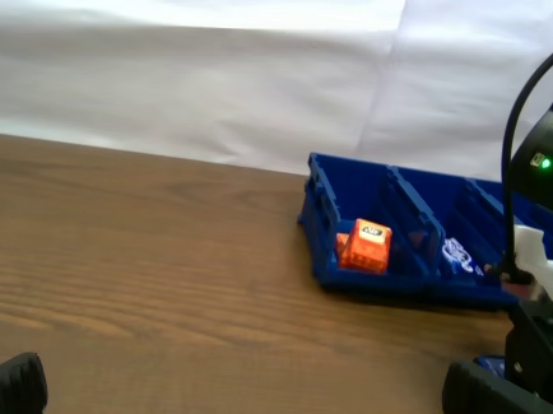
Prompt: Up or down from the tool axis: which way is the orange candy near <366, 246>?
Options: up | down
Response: down

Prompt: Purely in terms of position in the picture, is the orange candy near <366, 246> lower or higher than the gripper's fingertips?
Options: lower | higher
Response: higher

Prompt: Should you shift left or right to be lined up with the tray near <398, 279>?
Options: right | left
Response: right

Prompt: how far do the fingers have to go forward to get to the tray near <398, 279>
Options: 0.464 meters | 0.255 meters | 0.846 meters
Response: 0.255 meters

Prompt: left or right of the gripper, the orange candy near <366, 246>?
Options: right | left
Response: right

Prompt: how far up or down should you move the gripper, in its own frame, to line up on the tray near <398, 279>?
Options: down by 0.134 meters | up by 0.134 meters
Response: down by 0.134 meters

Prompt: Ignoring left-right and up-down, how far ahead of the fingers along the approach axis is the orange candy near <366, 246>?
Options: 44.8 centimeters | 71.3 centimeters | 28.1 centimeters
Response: 28.1 centimeters

